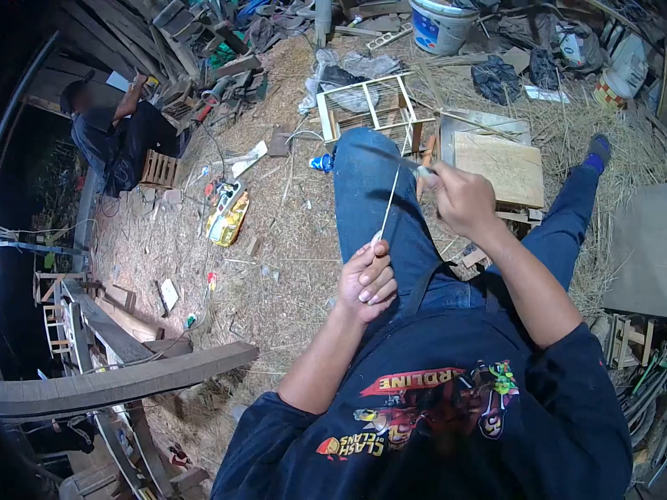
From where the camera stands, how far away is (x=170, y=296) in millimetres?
1282

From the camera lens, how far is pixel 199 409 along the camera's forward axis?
41.65 inches

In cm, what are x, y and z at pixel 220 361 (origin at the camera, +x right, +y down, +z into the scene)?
(-40.3, 38.2, 77.3)

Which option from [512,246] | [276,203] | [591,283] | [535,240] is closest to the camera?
[512,246]

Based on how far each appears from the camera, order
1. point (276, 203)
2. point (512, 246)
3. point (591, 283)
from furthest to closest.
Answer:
1. point (276, 203)
2. point (591, 283)
3. point (512, 246)

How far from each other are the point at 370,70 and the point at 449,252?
856 mm

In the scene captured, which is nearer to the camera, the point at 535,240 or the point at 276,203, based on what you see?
the point at 535,240

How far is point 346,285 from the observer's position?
1.157ft

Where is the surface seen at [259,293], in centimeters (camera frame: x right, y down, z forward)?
(-31.4, 18.1, 105.1)

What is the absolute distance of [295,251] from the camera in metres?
1.023

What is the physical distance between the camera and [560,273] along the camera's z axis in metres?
0.442

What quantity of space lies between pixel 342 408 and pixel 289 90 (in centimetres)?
130.7

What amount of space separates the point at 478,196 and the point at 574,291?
2.518 feet

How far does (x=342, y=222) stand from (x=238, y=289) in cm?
79.3

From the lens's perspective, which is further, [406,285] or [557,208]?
[557,208]

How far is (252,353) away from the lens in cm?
95.9

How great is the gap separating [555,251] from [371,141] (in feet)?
1.697

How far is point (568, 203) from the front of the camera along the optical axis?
526mm

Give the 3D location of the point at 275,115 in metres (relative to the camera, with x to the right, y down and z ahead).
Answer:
(-0.294, -0.650, 1.110)

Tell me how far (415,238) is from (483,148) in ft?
1.362

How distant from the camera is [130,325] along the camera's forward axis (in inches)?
49.20

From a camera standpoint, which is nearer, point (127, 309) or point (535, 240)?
point (535, 240)

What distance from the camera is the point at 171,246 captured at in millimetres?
1338
